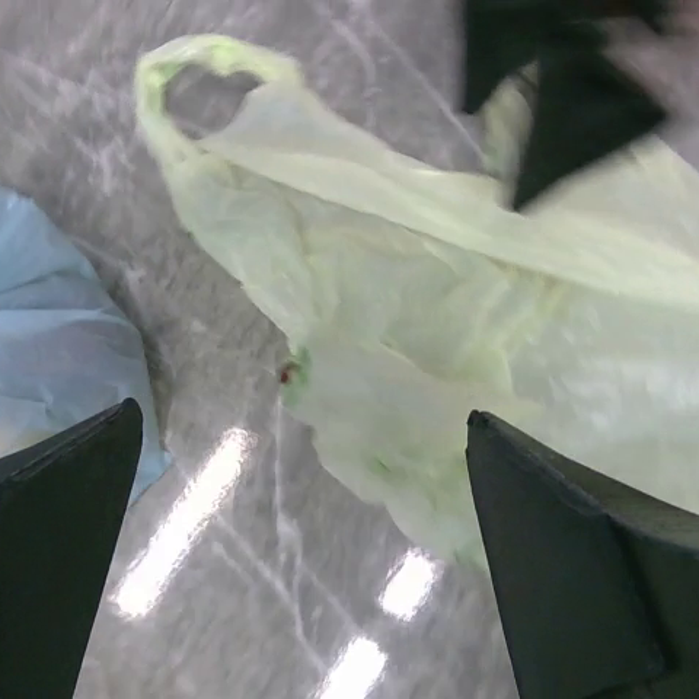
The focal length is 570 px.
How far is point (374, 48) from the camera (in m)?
0.41
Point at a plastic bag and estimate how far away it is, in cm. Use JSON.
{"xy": [616, 319], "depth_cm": 37.2}
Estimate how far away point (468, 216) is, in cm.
36.3
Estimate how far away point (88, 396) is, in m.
0.29
